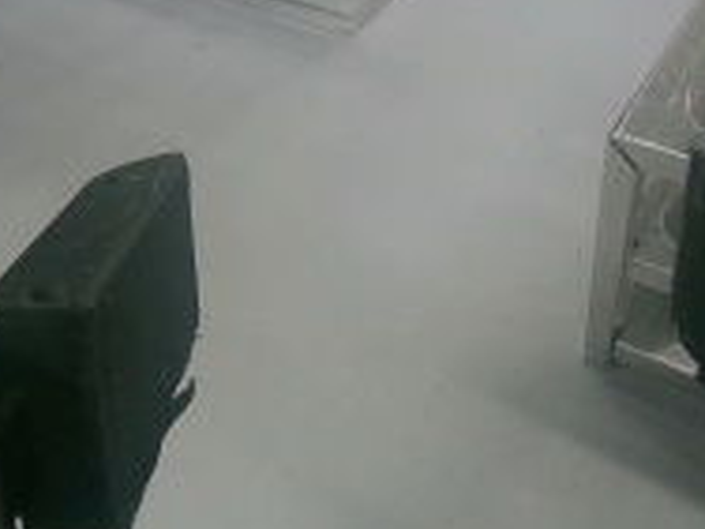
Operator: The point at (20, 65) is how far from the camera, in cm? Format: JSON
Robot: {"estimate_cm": 30.0}
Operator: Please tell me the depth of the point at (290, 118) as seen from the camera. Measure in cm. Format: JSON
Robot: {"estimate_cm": 26.1}
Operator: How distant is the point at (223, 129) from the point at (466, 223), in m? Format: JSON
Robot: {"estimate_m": 0.088}
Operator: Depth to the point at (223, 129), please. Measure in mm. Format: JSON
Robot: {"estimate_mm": 262}
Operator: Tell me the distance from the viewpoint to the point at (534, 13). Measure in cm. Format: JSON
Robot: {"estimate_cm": 27.7}
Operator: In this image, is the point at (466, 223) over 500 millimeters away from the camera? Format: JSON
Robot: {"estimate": false}
